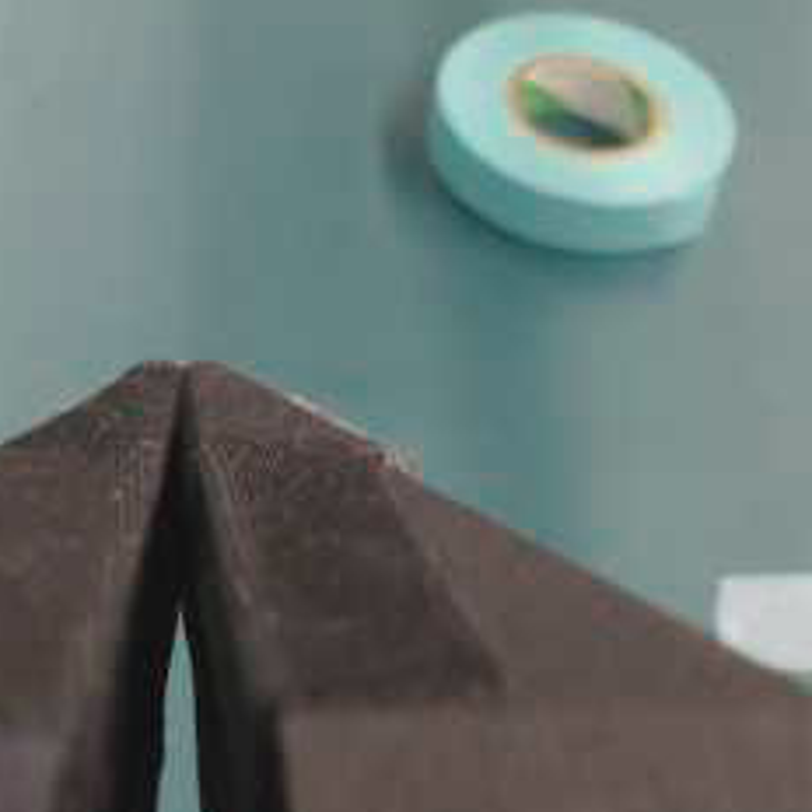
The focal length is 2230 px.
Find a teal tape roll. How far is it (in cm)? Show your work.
Position in the image: (582, 131)
Endpoints: (436, 97), (724, 169)
Size in pixels = √((724 − 436)² + (169 − 97)²) = 297 px
Physical size ≈ 5.4 cm
Depth = focal length × physical size / size in pixels = 2230 × 5.4 / 297 = 40.5 cm
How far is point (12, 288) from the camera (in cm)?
38.2
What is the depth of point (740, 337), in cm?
39.1
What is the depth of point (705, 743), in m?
0.077
